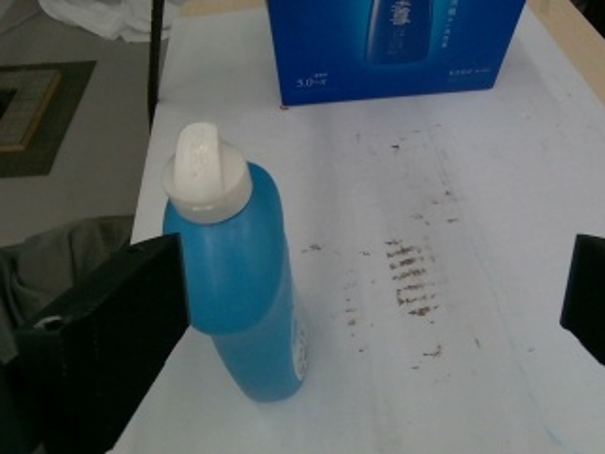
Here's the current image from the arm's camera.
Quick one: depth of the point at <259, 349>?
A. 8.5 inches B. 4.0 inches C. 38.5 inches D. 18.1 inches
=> A. 8.5 inches
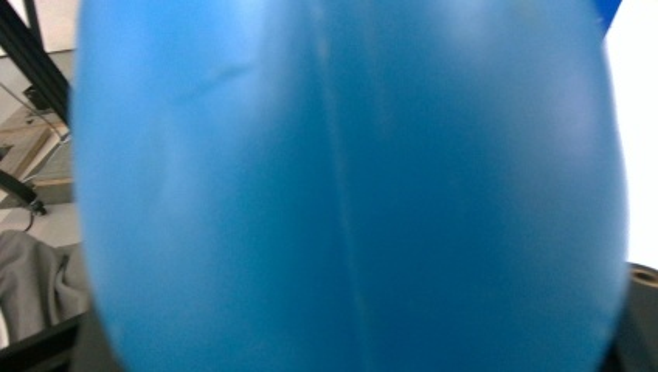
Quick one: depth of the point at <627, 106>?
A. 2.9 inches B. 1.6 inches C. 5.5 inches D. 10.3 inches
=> D. 10.3 inches
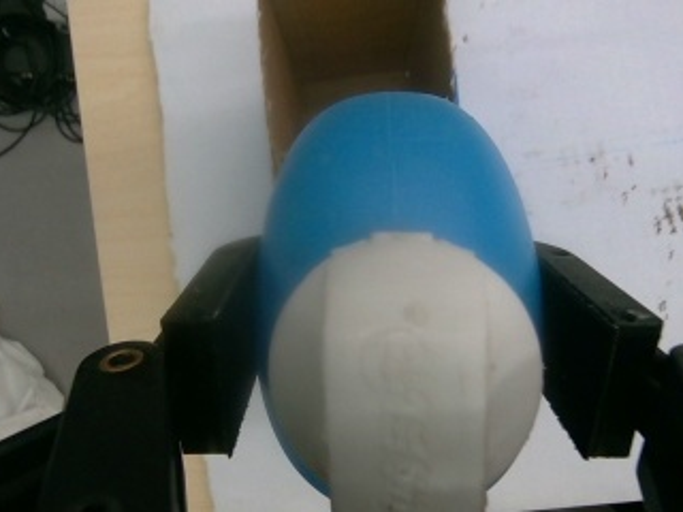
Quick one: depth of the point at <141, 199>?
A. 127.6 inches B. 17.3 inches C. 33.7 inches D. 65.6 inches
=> B. 17.3 inches
